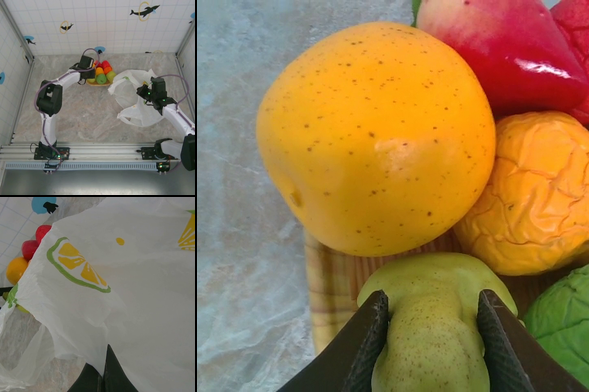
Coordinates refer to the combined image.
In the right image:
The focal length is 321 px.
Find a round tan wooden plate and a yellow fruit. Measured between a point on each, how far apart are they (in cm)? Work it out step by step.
Round tan wooden plate: pixel (332, 278), depth ≈ 13.7 cm
Yellow fruit: pixel (377, 135), depth ≈ 8.1 cm
Gap across the image ≈ 5.8 cm
Depth gap = 13.7 - 8.1 = 5.6 cm
Distance = sqrt(gap across the image^2 + depth gap^2) = sqrt(5.8^2 + 5.6^2) = 8.1 cm
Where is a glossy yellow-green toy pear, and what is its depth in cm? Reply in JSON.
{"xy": [430, 359], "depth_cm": 7.4}
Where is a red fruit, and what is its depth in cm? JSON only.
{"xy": [495, 45], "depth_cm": 10.9}
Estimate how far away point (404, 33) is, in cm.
9.3
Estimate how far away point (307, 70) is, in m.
0.087
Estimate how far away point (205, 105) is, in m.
0.168
